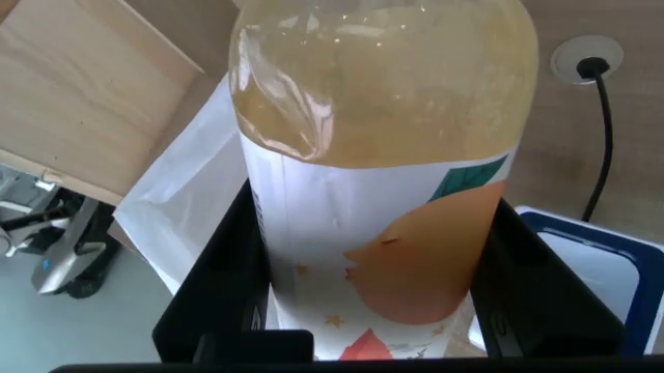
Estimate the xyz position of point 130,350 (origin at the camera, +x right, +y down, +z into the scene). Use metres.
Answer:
(-0.835, 0.677, 1.405)

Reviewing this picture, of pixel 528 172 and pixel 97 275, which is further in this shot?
pixel 97 275

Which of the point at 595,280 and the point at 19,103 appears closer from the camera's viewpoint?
the point at 595,280

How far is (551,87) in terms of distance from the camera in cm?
35.0

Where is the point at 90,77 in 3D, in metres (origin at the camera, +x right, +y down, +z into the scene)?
(-0.369, -0.171, 0.517)

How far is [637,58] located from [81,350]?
79.30 inches

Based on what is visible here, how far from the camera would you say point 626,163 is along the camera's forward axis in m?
0.292

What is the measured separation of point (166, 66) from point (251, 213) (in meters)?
0.606

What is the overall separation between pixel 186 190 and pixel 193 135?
0.040 meters

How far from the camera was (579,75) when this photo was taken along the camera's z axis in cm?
34.2

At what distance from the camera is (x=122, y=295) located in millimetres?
1560

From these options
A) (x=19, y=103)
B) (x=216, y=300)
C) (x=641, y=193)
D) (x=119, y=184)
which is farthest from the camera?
(x=119, y=184)

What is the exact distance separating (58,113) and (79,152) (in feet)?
0.219

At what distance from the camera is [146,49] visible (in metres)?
0.560

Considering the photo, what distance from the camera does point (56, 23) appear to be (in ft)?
1.538

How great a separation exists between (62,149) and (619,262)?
0.681m

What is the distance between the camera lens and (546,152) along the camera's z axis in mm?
324

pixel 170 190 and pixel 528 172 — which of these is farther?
pixel 528 172

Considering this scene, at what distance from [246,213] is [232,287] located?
25 mm

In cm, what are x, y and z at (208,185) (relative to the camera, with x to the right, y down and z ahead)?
(-9.2, -0.1, 25.4)

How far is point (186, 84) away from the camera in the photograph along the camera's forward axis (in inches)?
24.71

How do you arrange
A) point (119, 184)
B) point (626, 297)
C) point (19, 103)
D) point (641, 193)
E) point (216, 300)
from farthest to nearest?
point (119, 184) → point (19, 103) → point (641, 193) → point (626, 297) → point (216, 300)

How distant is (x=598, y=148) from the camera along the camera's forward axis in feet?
1.003
